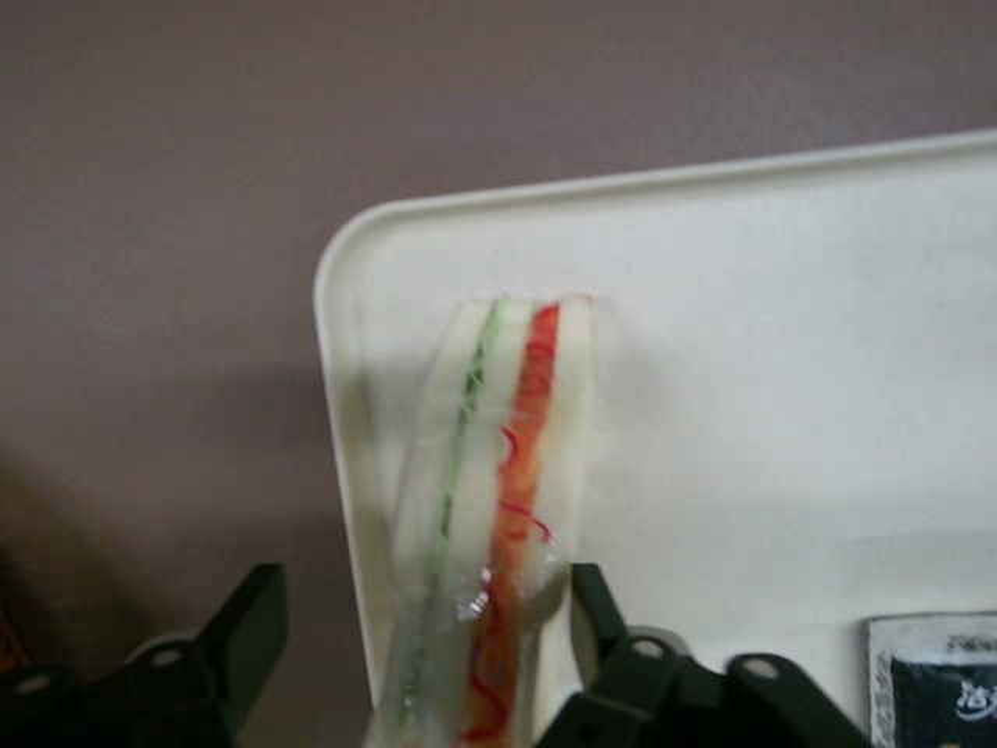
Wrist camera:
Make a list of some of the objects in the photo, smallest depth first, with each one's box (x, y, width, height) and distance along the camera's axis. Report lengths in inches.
- wrapped sandwich: [365, 296, 227, 452]; 6.1 in
- black and white packet: [868, 612, 129, 136]; 7.6 in
- white tray: [315, 131, 682, 591]; 8.3 in

